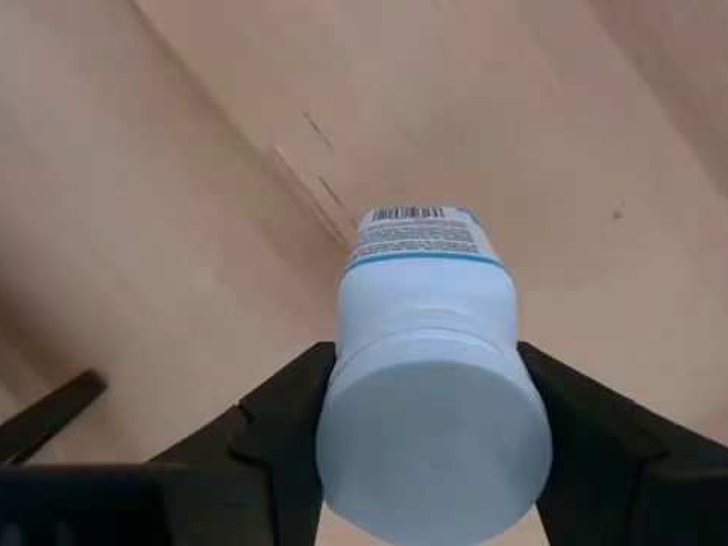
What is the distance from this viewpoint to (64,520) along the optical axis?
37 millimetres

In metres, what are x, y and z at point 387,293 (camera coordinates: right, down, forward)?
(0.004, 0.004, 0.093)

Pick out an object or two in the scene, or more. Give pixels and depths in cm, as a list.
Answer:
- white-capped medicine bottle (428, 366): 7.4 cm

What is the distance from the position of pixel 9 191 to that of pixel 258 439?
19.8 cm

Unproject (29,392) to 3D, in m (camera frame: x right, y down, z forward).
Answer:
(-0.131, 0.047, 0.196)

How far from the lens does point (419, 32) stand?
0.549 ft

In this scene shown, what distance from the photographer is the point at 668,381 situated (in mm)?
178

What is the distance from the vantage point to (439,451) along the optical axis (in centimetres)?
7.7

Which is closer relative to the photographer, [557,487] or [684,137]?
[557,487]

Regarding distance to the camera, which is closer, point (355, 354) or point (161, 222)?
point (355, 354)

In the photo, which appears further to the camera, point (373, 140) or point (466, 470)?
point (373, 140)

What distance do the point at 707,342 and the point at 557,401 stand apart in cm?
13.2

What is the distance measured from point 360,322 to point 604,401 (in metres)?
0.044

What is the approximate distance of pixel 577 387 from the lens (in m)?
0.081

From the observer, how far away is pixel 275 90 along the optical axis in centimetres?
17.9

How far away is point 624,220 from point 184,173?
16.1 centimetres

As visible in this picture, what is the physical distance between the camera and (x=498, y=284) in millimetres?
95

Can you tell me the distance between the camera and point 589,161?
167 mm
